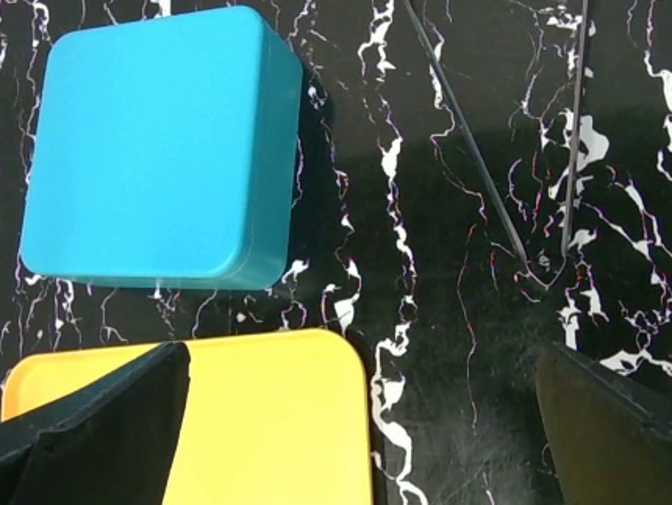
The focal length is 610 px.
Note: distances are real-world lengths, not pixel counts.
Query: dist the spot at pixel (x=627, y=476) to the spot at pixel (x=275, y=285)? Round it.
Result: 14 inches
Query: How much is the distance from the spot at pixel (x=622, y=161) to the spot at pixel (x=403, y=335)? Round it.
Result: 7 inches
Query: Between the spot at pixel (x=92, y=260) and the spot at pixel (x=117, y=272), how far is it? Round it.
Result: 1 inch
